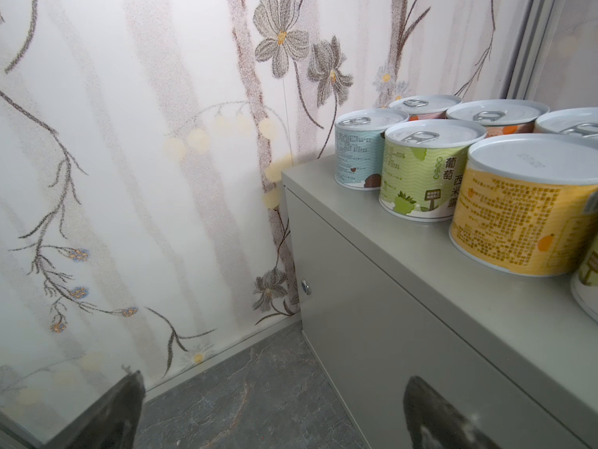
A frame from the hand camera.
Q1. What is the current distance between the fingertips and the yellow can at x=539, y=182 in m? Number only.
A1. 0.171

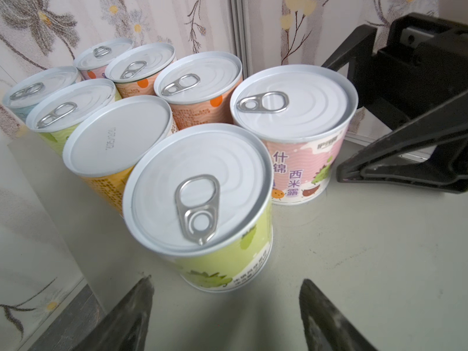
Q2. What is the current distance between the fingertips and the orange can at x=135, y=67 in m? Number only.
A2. 0.203

